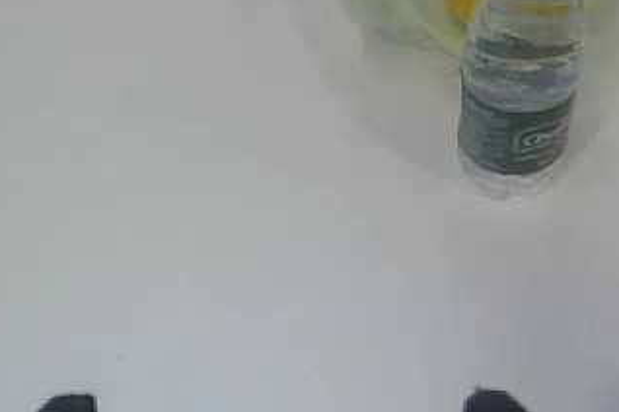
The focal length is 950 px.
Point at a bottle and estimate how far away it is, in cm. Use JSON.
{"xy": [526, 32], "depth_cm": 45.6}
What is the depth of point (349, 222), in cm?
56.2
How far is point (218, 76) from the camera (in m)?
0.645
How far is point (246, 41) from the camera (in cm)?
66.1
